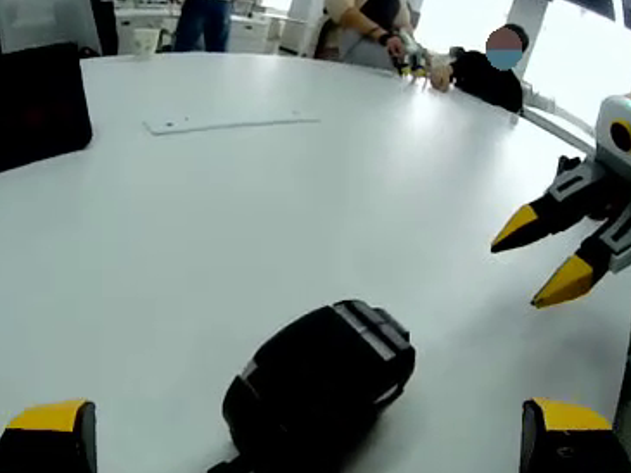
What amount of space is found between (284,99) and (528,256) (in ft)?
1.76

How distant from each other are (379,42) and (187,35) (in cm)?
161.7

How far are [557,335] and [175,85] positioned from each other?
742 mm

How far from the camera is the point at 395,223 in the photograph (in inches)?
15.42

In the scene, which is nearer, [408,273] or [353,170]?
[408,273]

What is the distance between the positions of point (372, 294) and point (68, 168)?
1.123 ft

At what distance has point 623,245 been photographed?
0.643ft

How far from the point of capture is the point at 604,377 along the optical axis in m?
0.25

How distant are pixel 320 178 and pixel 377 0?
134.4 centimetres

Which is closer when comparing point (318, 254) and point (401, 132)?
point (318, 254)

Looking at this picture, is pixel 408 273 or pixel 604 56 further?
pixel 604 56

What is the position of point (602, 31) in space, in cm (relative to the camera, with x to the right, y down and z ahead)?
(392.4, -282.8, 325.2)

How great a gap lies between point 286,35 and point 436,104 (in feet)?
16.55

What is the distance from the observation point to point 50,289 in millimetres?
206

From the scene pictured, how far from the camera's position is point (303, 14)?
530.2 cm

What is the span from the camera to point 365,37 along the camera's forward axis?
1363 millimetres

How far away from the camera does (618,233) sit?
8.04 inches

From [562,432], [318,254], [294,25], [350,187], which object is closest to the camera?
[562,432]

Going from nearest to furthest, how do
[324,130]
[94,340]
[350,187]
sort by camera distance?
[94,340]
[350,187]
[324,130]

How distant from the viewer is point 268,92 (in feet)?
2.39

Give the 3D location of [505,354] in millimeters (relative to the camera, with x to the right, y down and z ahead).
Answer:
(158, 99, 264)

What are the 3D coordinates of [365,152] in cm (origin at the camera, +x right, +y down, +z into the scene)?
(7.7, -13.0, 55.1)

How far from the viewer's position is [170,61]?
0.82m
